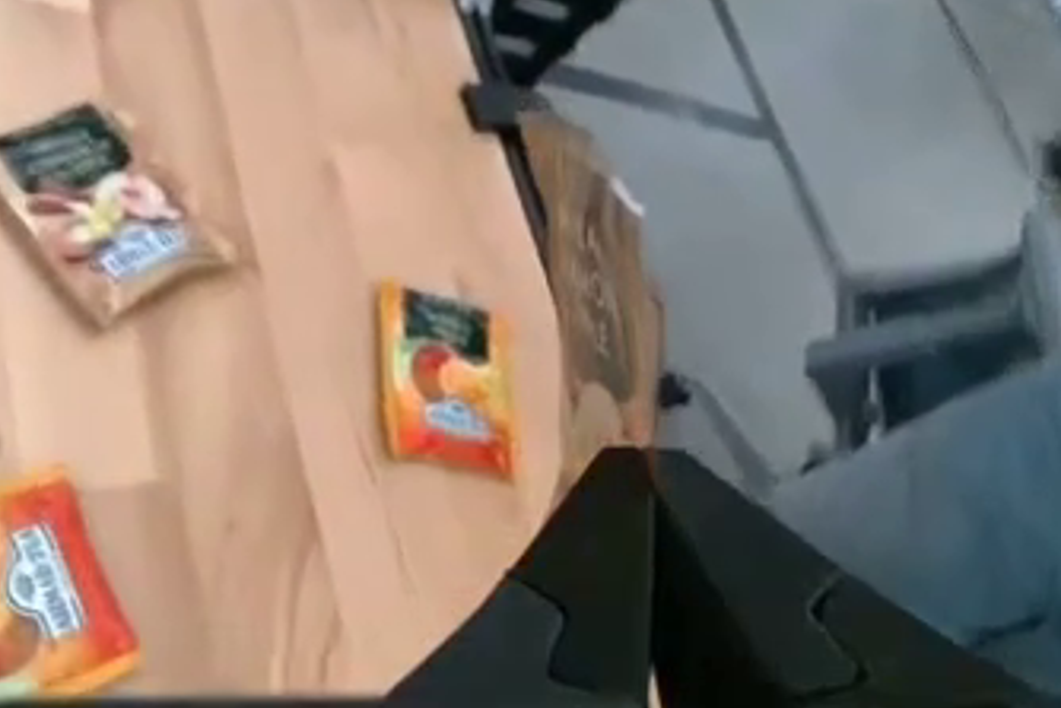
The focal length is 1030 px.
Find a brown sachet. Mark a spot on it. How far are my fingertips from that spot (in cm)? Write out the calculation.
Where the fingertips would meet: at (650, 503), depth ≈ 11.0 cm
Brown sachet: at (90, 198), depth ≈ 34.9 cm
Forward = object depth - fingertip depth = 34.9 - 11.0 = 23.9 cm
Right of the fingertips ≈ -16.8 cm
Down from the fingertips ≈ -6.2 cm
Total distance = √(forward² + right² + down²) = √(23.9² + (-16.8)² + (-6.2)²) = 29.9 cm
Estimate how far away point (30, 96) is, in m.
0.359
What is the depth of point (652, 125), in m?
2.251
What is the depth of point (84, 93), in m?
0.373
